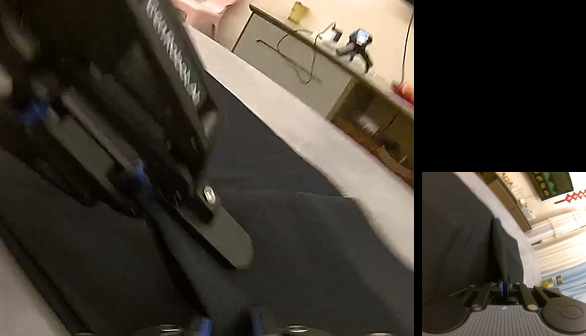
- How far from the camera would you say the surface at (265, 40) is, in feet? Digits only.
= 5.5
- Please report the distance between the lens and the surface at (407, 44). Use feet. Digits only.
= 5.1
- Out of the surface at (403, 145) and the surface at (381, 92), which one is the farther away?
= surface at (403, 145)
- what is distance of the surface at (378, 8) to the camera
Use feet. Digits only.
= 5.3
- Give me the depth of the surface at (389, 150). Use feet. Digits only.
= 4.8
